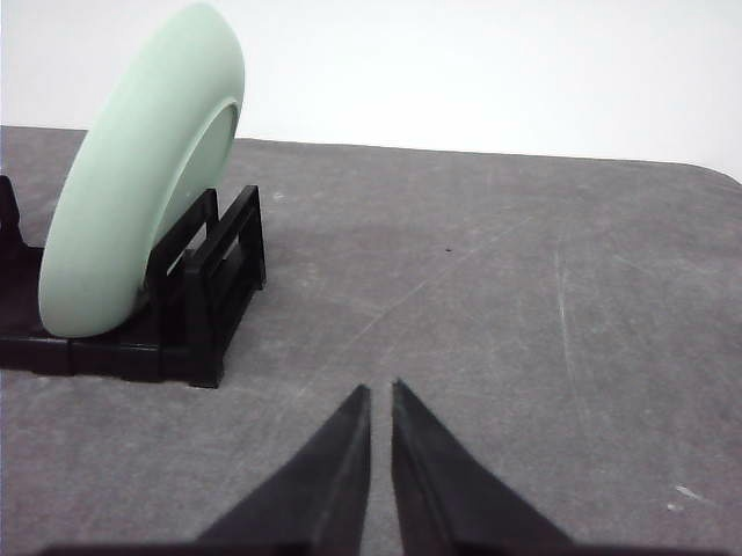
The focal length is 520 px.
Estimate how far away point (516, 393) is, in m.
0.31
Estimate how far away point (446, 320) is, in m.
0.37
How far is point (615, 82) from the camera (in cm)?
66.3
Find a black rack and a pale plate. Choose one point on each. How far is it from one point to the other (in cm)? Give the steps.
Black rack: at (176, 338), depth ≈ 30.4 cm
Pale plate: at (155, 147), depth ≈ 22.7 cm
Gap across the image ≈ 9.4 cm
Depth gap = 30.4 - 22.7 = 7.7 cm
Distance = √(gap across the image² + depth gap²) = √(9.4² + 7.7²) = 12.2 cm
